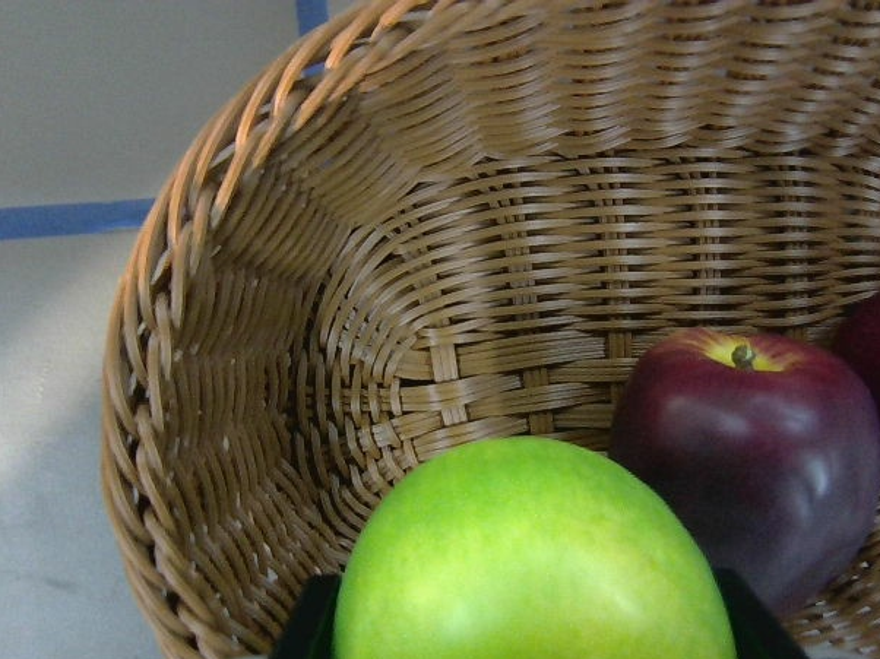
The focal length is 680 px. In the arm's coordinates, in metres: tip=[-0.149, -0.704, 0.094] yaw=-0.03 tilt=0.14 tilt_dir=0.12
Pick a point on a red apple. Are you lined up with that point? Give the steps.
Red apple: at (752, 431)
Going straight down, the gripper lands at: (517, 595)
Offset right in the image ≈ 0.068 m
Offset up in the image ≈ 0.032 m
Image right, in the arm's axes = (cos(yaw), sin(yaw)) = (cos(-0.03), sin(-0.03)) = (1.000, -0.030)
Image up, in the arm's axes = (-sin(yaw), cos(yaw)) = (0.030, 1.000)
Move = offset right · image right + offset up · image up = 0.068 · (1.000, -0.030) + 0.032 · (0.030, 1.000) = (0.069, 0.030) m
Target = tip + move = (-0.149, -0.704) + (0.069, 0.030) = (-0.080, -0.674) m
Length of the move = √(0.069² + 0.030²) = 0.075 m
Lined up (within 0.02 m)? 0.075 ≥ 0.02, so no
